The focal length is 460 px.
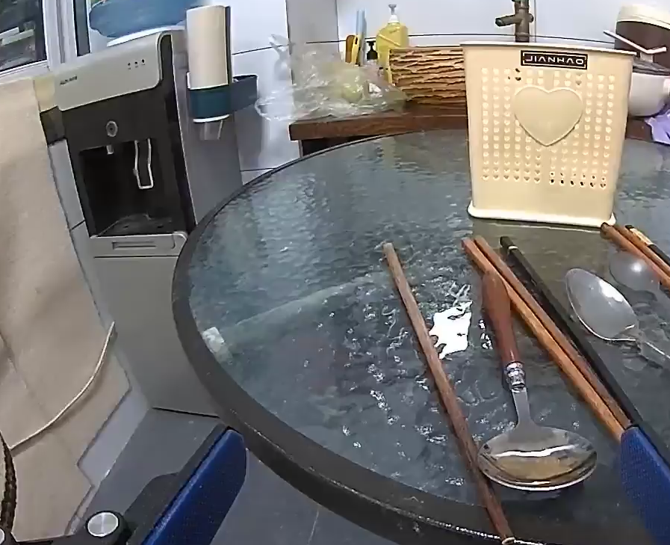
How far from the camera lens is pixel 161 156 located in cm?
87.1

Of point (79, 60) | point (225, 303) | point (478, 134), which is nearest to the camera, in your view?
point (225, 303)

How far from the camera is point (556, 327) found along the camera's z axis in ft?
0.76

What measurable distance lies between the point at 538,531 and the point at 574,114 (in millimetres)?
308

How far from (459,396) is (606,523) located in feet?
0.31

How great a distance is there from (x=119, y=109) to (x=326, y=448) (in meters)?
0.88

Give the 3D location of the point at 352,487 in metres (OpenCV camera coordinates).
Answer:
(0.004, 0.085, 0.169)

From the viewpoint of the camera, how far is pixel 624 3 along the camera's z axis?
994 mm

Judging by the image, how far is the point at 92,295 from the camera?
40.98 inches

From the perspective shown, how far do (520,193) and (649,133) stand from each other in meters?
0.68

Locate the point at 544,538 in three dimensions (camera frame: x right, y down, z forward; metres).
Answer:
(0.069, 0.094, 0.129)

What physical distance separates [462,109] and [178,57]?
606 millimetres

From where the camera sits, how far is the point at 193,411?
1.21m

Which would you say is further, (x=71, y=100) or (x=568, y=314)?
(x=71, y=100)

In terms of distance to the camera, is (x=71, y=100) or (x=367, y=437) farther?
(x=71, y=100)

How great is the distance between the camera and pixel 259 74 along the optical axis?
1007 mm

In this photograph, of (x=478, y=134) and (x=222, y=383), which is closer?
(x=222, y=383)

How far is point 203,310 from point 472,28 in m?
1.23

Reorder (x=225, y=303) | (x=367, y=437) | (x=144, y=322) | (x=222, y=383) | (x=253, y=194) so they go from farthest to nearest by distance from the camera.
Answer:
(x=144, y=322) → (x=253, y=194) → (x=225, y=303) → (x=222, y=383) → (x=367, y=437)

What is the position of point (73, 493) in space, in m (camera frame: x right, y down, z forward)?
(-0.668, 0.508, 0.898)

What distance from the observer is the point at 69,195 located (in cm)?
94.9

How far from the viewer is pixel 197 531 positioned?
0.08 m

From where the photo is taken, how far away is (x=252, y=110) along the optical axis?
1062 millimetres
